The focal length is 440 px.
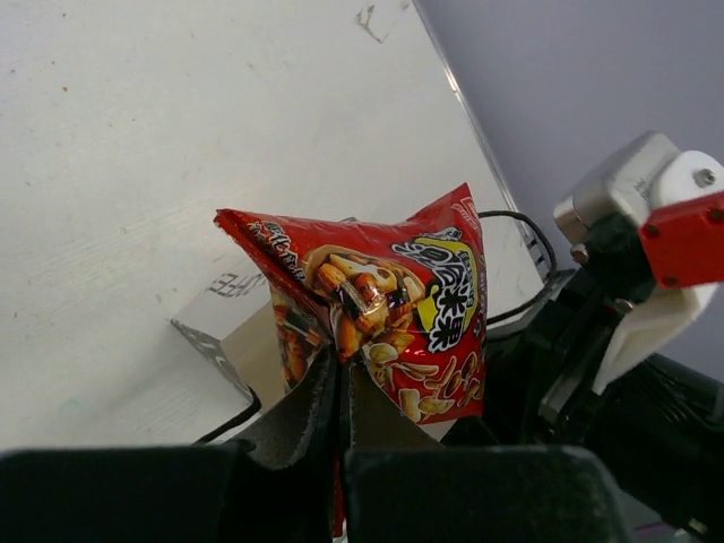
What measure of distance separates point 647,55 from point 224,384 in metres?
0.569

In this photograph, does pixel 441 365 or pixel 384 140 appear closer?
pixel 441 365

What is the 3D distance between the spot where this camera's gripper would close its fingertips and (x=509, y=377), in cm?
10.1

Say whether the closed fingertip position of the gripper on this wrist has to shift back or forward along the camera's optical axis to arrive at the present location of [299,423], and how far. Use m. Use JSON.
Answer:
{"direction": "back", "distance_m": 0.066}

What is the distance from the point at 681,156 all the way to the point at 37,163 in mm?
428

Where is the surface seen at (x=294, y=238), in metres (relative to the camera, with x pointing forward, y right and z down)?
(0.127, -0.022, -0.011)

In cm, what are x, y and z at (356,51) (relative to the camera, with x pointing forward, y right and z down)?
(52.6, -1.5, -26.8)

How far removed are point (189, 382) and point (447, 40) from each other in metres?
0.576

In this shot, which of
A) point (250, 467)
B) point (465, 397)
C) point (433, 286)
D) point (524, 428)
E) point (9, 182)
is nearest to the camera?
point (250, 467)

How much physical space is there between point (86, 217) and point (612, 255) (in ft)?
1.284

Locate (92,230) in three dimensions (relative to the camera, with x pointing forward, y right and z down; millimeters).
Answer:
(368, -234, -38)

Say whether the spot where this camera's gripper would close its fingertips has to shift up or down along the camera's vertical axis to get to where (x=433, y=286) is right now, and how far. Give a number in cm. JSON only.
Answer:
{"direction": "up", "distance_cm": 2.1}

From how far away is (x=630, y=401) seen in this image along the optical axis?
0.564 feet

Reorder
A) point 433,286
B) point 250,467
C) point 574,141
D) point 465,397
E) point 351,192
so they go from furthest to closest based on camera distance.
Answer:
point 574,141 > point 351,192 > point 465,397 > point 433,286 > point 250,467

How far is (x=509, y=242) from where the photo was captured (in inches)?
25.00

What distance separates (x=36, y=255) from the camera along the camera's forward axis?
346 millimetres

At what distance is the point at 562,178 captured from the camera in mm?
631

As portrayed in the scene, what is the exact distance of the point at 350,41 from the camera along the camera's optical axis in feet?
1.713

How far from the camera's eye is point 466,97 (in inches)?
26.34

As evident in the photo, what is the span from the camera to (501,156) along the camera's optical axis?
2.237 ft

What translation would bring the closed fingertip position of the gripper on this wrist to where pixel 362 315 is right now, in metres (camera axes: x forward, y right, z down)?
(-0.030, 0.006, -0.014)

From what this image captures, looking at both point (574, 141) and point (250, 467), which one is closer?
point (250, 467)

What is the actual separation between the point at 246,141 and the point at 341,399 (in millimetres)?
403

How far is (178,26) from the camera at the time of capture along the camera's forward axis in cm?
42.0

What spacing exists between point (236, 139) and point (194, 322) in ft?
0.652

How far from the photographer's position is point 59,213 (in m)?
0.357

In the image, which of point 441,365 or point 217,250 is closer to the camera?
point 441,365
